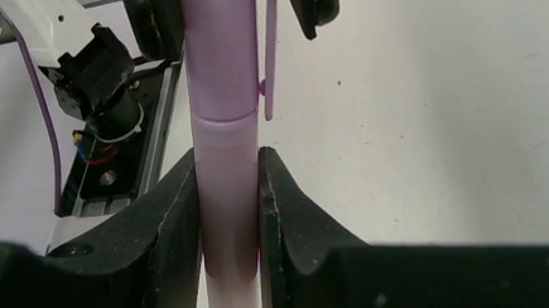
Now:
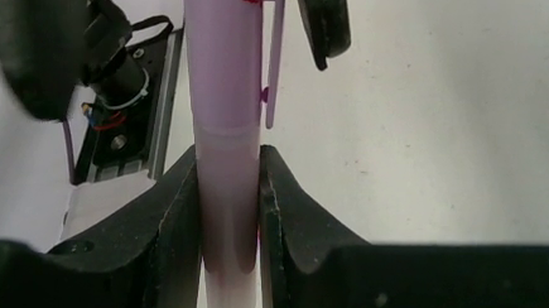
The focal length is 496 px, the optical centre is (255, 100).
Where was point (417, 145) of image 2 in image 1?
[405, 220]
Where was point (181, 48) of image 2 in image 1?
[177, 81]
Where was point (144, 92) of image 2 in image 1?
[138, 129]
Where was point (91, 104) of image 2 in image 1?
[82, 131]
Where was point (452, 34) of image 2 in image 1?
[446, 109]
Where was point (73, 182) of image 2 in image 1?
[58, 213]
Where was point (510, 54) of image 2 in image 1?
[500, 138]
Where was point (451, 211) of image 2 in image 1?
hidden
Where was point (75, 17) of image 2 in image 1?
moved
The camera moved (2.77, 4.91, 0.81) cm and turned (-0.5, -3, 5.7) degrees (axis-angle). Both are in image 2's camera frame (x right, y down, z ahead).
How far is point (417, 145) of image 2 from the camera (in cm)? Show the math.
Same point in image 1: (405, 220)
Lens distortion: small
With the camera's turn undone = (405, 220) rotated by (0.5, 3, -5.7) degrees = (445, 201)
Disparity in y = 201 − 145 = 56 px
Pixels from centre = 201 − 100 = 101 px
Depth = (focal length × move down − pixels from centre × move ahead) ÷ disparity = (496 × 4.91 − 101 × 0.81) ÷ 56 = (2435.36 − 81.81) ÷ 56 = 2353.55 ÷ 56 = 42.0 cm
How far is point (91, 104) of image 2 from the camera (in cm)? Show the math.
Same point in image 1: (82, 131)
Lens distortion: small
With the camera's turn undone = (82, 131) rotated by (0.5, 3, -5.7) degrees = (114, 142)
Disparity in y = 142 − 104 = 38 px
Pixels from centre = 142 − 100 = 42 px
Depth = (focal length × move down − pixels from centre × move ahead) ÷ disparity = (496 × 4.91 − 42 × 0.81) ÷ 38 = (2435.36 − 34.02) ÷ 38 = 2401.34 ÷ 38 = 63.2 cm
